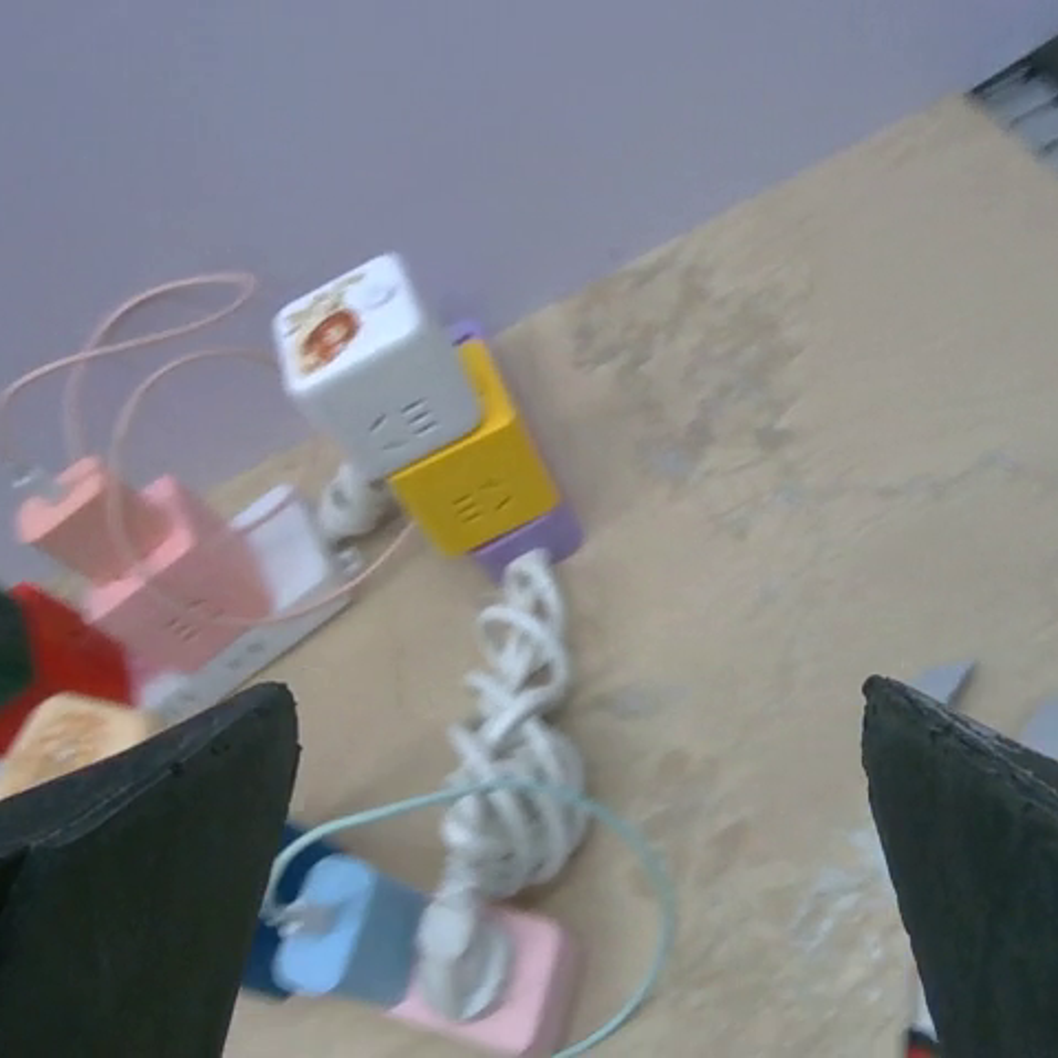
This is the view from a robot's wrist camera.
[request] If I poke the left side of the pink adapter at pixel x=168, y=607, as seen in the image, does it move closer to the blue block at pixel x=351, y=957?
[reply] Yes
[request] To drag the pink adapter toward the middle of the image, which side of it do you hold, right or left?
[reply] Right
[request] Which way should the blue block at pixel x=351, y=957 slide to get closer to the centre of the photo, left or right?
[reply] Right
